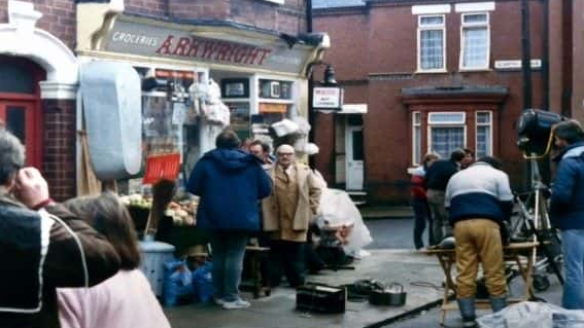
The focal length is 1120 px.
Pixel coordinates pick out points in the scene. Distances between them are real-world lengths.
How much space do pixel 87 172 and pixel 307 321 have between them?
2.80m

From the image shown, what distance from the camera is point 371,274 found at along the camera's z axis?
14.4 metres

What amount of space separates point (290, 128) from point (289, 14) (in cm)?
223

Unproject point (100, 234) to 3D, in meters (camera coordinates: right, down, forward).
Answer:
(-0.62, 0.23, 3.64)

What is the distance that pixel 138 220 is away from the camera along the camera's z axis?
11708mm

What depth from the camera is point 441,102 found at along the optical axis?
30881 millimetres

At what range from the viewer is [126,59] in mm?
12163

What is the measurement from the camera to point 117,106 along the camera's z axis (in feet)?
36.5

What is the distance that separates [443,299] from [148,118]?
3825 millimetres

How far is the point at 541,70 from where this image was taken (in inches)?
1184

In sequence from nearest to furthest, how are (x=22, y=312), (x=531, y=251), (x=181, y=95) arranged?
(x=22, y=312), (x=531, y=251), (x=181, y=95)

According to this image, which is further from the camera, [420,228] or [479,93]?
[479,93]

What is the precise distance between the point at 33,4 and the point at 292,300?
13.1 feet

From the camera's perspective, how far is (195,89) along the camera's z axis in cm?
1344

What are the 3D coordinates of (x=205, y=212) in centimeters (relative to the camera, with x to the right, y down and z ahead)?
(-84, 47, 1095)

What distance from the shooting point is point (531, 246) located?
406 inches

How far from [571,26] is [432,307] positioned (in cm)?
2211

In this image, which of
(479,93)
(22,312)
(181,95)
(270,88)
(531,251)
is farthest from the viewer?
(479,93)

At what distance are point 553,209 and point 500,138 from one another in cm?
2105

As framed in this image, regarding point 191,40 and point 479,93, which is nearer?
point 191,40

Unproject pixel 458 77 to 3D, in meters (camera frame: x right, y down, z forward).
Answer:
(4.60, -2.38, 31.04)

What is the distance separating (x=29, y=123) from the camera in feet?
37.5

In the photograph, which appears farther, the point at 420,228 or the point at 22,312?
the point at 420,228
